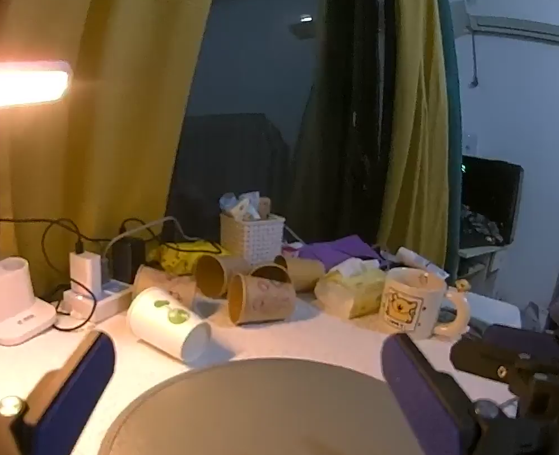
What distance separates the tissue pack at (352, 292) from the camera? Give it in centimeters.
51.9 centimeters.
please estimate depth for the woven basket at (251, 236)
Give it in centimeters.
63.4 centimeters.
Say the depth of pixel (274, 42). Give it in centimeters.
104.6 centimeters.
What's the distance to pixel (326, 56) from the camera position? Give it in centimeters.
127.4 centimeters.
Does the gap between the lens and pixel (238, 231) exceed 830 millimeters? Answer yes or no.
No.
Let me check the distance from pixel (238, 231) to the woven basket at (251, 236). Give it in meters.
0.025 meters.
